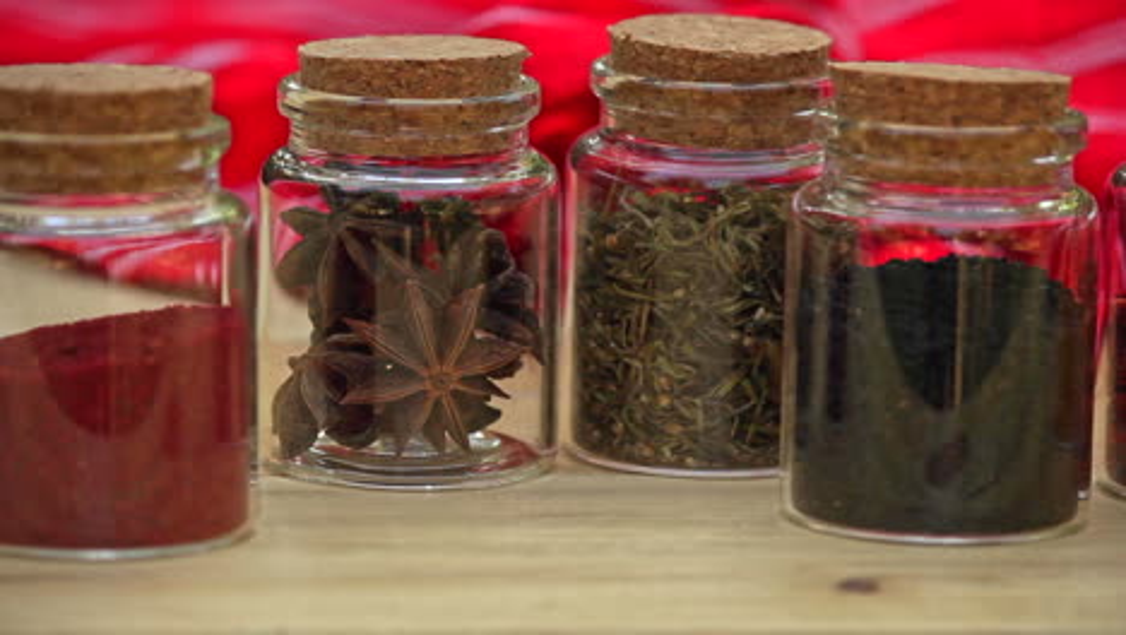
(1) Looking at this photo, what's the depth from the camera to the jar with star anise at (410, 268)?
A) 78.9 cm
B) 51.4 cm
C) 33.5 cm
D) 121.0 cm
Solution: B
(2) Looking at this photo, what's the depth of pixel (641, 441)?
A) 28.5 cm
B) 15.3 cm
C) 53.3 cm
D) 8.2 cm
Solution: C
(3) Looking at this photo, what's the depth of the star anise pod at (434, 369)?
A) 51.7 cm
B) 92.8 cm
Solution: A
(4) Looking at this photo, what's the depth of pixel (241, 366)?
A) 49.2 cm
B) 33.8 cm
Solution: A
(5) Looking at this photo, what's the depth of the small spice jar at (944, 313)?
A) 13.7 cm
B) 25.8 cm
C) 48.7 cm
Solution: C
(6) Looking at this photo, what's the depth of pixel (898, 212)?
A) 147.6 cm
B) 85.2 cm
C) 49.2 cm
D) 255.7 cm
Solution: C
